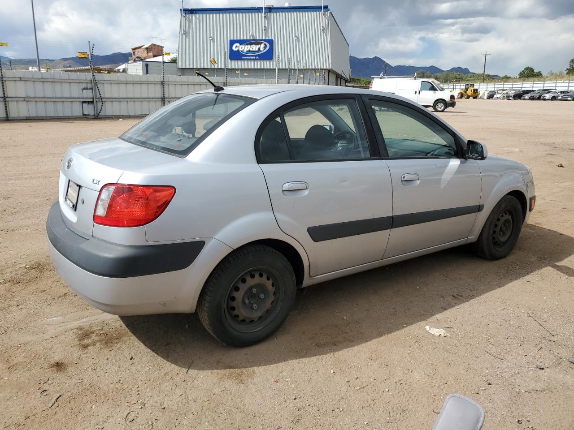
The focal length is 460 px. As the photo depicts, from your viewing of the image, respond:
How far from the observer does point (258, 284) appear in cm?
293

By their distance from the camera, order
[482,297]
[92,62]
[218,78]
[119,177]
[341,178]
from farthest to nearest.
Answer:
1. [218,78]
2. [92,62]
3. [482,297]
4. [341,178]
5. [119,177]

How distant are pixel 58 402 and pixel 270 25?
43461mm

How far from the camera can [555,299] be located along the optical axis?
3801 millimetres

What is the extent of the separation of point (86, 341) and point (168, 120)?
5.32 feet

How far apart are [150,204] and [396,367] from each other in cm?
177

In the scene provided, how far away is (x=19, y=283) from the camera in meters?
3.71

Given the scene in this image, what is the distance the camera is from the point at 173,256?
8.24 ft

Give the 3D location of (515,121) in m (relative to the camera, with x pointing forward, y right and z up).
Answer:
(21.30, 10.65, 4.36)

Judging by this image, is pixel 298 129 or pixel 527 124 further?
pixel 527 124

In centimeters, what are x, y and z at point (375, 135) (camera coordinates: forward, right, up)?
(349, 67, 60)

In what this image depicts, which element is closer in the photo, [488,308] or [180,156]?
[180,156]

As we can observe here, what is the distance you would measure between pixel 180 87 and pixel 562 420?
21.9m

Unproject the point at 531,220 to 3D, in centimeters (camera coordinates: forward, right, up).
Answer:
(598, 320, -7)

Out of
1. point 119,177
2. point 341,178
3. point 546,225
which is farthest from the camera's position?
point 546,225

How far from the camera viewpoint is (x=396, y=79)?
91.8 feet

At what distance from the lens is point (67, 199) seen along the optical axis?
9.55ft

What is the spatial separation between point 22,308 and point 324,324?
2215mm

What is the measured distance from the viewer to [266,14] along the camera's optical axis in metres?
41.8

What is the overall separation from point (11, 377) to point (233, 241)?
4.86 feet

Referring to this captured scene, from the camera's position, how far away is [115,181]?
2484 mm

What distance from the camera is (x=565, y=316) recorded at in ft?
11.5

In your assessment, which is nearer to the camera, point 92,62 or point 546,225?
point 546,225
